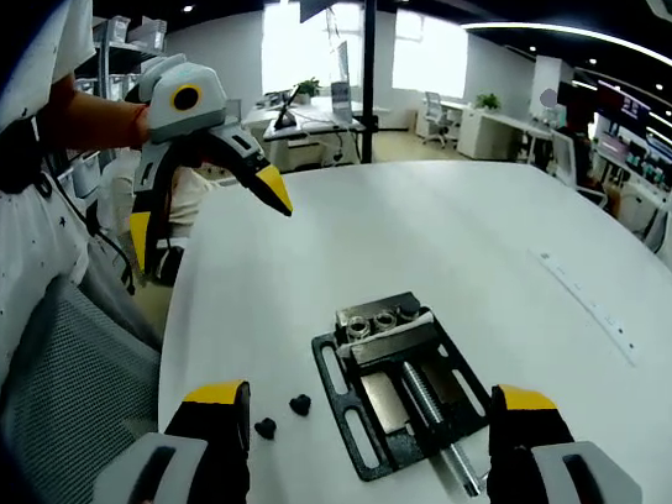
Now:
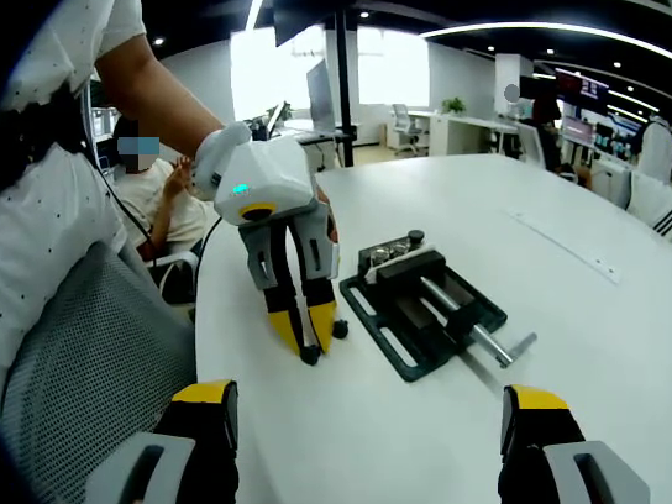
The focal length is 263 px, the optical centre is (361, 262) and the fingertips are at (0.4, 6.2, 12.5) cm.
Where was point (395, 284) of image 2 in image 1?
[371, 369]
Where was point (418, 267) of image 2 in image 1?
[402, 351]
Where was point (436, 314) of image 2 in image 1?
[415, 407]
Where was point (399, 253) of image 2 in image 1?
[385, 327]
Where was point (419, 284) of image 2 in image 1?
[401, 371]
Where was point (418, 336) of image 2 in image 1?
[383, 439]
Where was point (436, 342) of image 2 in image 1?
[402, 451]
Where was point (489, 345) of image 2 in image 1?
[462, 470]
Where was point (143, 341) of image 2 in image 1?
[106, 379]
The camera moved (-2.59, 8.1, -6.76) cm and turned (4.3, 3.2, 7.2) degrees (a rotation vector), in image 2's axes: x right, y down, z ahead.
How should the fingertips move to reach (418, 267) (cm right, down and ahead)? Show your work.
In image 1: (402, 351)
Lens distortion: small
With the camera's turn undone = (402, 351) rotated by (-4.3, -3.2, -7.2) degrees = (400, 368)
Disparity in y = 368 - 267 = 101 px
Pixels from centre = 368 - 262 = 106 px
Depth = (focal length * move down - pixels from centre * move ahead) / disparity = (263 * 8.1 - 106 * (-6.76)) / 101 = (2130.3 - (-716.56)) / 101 = 2846.86 / 101 = 28.2 cm
Right of the camera = (x - centre x) * depth / focal length = (418 - 361) * 28.2 / 263 = 6.1 cm
Down from the camera = (y - centre y) * depth / focal length = (267 - 262) * 28.2 / 263 = 0.5 cm
From the fingertips = (right, down, depth) - fingertips = (6.1, 0.5, 28.2) - (0.4, 6.2, 12.5) = (5.7, -5.7, 15.7) cm
Between the fingers? no
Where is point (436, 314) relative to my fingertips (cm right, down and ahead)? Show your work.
In image 1: (415, 407)
Lens distortion: too large to triangulate
Estimated depth ~ 25.5 cm
Right of the camera ~ 7.6 cm
Down from the camera ~ 5.2 cm
From the fingertips = (right, down, depth) - fingertips = (7.6, 5.2, 25.5) - (0.4, 6.2, 12.5) = (7.2, -1.0, 13.0) cm
Between the fingers? no
